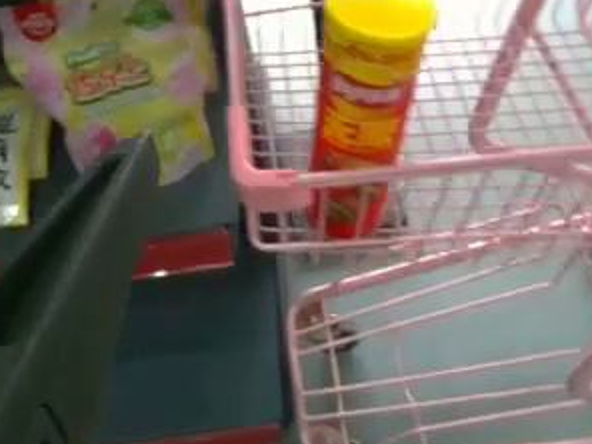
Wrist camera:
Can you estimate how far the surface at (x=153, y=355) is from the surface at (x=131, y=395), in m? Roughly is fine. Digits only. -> 0.06
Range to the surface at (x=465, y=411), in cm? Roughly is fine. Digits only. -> 106
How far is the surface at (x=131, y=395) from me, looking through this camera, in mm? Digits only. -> 998
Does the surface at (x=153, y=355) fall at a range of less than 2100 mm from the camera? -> Yep
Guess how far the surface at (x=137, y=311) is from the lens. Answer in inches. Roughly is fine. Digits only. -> 42
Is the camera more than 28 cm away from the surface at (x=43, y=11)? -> Yep
